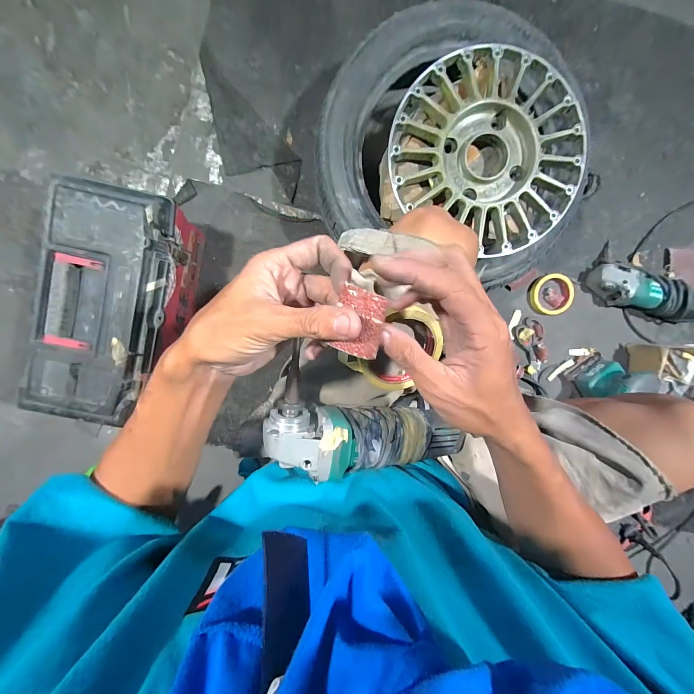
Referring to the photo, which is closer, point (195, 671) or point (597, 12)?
point (195, 671)

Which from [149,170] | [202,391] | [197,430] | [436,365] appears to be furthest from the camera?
[149,170]

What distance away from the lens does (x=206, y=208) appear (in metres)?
0.688

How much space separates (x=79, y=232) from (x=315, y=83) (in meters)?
0.573

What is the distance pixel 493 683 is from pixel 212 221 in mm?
793

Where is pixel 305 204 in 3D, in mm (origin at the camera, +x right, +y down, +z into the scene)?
(-97, -332, 703)

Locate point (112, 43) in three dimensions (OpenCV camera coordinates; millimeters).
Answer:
(-507, -655, 654)

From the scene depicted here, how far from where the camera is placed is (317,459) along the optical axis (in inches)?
12.17

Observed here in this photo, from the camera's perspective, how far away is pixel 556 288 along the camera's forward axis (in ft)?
2.380

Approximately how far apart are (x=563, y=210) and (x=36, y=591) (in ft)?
2.408

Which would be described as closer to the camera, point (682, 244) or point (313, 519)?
point (313, 519)

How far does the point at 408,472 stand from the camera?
368mm

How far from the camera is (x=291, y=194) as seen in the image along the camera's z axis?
2.293ft

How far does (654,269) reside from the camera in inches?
28.52

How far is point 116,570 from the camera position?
19.6 centimetres

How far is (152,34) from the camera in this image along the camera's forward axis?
65.2 cm

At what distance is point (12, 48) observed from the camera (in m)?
0.636

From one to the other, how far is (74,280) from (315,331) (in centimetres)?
56.1

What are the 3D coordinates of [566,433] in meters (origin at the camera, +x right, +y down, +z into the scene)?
(0.276, 0.109, 0.380)

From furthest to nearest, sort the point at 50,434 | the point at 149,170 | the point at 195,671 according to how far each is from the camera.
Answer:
1. the point at 50,434
2. the point at 149,170
3. the point at 195,671

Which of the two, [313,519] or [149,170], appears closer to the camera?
[313,519]

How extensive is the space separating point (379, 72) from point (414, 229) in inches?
16.32

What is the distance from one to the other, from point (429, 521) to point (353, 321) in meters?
0.232
